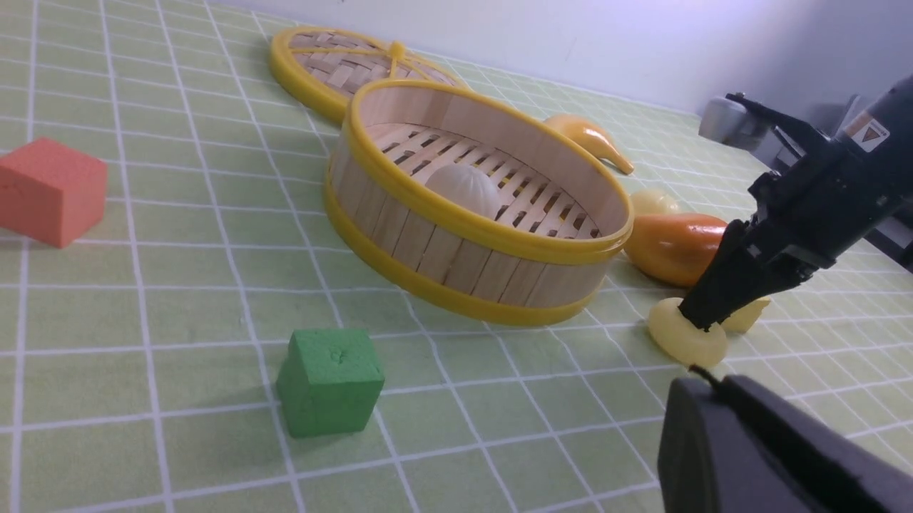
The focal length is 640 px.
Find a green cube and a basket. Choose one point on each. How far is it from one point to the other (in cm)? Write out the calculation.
Green cube: at (331, 375), depth ≈ 27.3 cm
Basket: at (508, 269), depth ≈ 38.3 cm
Offset in the image plane ≈ 9.4 cm
Depth offset = 38.3 - 27.3 = 11.0 cm
Distance = √(offset in the image plane² + depth offset²) = √(9.4² + 11.0²) = 14.5 cm
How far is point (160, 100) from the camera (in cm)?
46.4
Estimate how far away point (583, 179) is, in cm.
52.9
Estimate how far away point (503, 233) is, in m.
0.369
